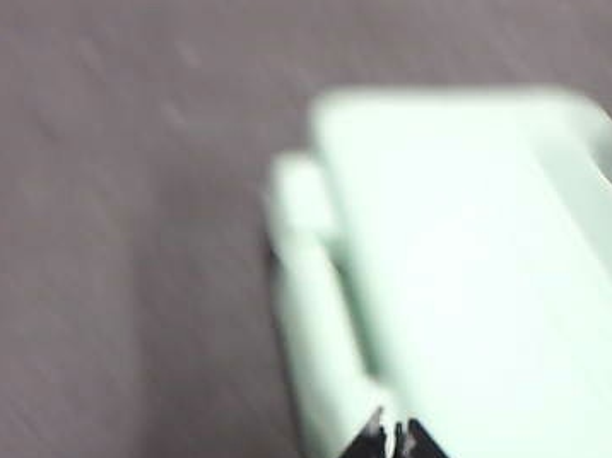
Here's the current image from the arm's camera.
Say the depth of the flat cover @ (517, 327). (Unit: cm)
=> about 28.4 cm
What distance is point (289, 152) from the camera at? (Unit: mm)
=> about 500 mm
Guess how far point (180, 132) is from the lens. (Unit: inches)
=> about 19.8 in
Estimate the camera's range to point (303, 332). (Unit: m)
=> about 0.303 m
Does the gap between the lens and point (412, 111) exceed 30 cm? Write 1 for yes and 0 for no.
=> 1
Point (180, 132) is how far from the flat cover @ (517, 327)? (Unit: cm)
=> about 28.7 cm
